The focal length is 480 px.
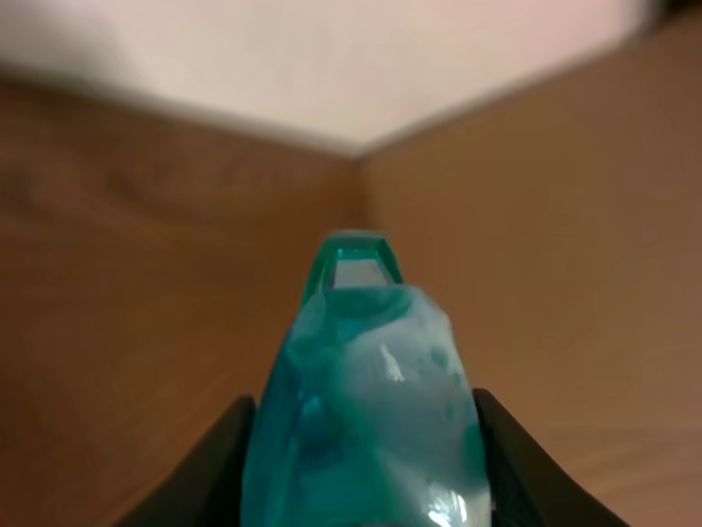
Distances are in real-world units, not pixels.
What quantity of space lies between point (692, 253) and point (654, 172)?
0.304 ft

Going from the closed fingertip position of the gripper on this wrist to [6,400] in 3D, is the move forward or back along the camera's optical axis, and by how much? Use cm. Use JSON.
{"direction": "forward", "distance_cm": 17.9}

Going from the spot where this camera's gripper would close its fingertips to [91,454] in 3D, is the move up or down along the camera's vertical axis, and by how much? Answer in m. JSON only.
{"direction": "down", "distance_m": 0.088}

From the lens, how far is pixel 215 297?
16.69 inches

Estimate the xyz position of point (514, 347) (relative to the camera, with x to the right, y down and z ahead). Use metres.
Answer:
(0.190, 0.098, 0.550)

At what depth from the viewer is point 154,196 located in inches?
15.58

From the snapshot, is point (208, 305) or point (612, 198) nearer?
point (208, 305)

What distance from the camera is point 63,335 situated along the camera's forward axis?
30.9 cm

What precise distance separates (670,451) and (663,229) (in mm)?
224

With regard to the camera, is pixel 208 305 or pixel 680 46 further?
pixel 680 46

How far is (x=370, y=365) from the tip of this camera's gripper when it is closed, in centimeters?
2.6

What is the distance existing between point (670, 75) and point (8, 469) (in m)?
0.65

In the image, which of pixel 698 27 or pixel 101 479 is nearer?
pixel 101 479

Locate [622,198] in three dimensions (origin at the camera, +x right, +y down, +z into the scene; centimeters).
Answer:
(29.3, -7.0, 50.5)

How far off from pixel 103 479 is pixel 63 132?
0.24 meters

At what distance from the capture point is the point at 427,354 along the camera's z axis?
8.2cm

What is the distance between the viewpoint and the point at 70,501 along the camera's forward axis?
0.29 metres

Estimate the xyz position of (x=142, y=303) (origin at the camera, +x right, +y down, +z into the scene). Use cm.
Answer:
(-15.8, 3.1, 36.2)

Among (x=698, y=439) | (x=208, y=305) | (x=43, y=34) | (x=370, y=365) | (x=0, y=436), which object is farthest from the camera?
(x=698, y=439)

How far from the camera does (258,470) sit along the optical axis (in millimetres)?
70

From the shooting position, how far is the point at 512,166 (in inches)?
22.37

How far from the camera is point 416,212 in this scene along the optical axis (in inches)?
24.67

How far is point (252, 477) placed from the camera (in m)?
0.07

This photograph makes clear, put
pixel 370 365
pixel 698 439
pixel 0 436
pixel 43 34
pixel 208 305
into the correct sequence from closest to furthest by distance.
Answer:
1. pixel 370 365
2. pixel 0 436
3. pixel 43 34
4. pixel 208 305
5. pixel 698 439

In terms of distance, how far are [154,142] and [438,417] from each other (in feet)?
1.32

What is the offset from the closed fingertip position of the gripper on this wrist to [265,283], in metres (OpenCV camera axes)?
(-0.088, -0.014, 0.389)

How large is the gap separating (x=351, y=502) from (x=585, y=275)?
51.9cm
